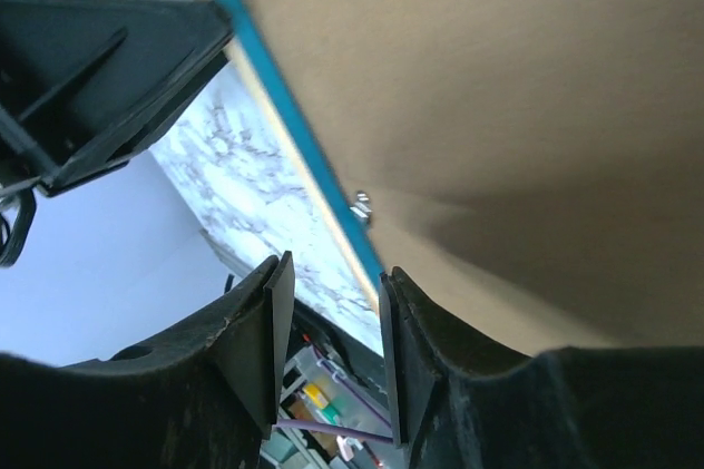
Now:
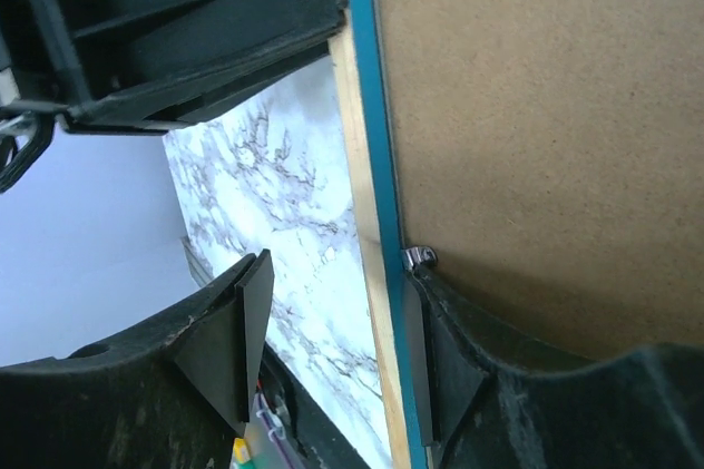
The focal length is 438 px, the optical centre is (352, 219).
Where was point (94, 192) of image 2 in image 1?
[106, 215]
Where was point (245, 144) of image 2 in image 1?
[214, 134]
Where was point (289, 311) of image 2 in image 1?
[306, 269]
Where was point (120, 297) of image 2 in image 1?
[166, 300]
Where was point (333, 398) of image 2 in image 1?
[367, 332]
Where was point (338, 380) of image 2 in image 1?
[365, 316]
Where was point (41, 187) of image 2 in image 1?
[59, 226]
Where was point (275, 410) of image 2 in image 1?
[328, 356]
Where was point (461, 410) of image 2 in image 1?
on the gripper
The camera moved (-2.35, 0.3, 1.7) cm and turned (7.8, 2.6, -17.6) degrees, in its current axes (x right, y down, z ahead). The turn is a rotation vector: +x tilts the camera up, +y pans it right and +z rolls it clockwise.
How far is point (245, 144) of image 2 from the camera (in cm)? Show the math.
Match in image 1: (214, 134)
Lens distortion: small
With the camera's turn undone = (214, 134) rotated by (-7.8, -2.6, 17.6) degrees = (219, 153)
Shift in x = 219 - 245 = -26 px
Pixels from centre = 219 - 352 = -133 px
Depth = (focal length * move right - pixels from centre * move ahead) / shift = (438 * (-2.35) - (-133) * 1.7) / (-26) = (-1029.3 - (-226.1)) / (-26) = -803.2 / (-26) = 30.9 cm
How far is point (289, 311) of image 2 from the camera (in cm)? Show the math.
Match in image 1: (306, 269)
Lens distortion: small
With the camera's turn undone = (306, 269) rotated by (-7.8, -2.6, 17.6) degrees = (262, 310)
Shift in x = 262 - 289 = -27 px
Pixels from centre = 262 - 352 = -90 px
Depth = (focal length * move right - pixels from centre * move ahead) / shift = (438 * (-2.35) - (-90) * 1.7) / (-27) = (-1029.3 - (-153)) / (-27) = -876.3 / (-27) = 32.5 cm
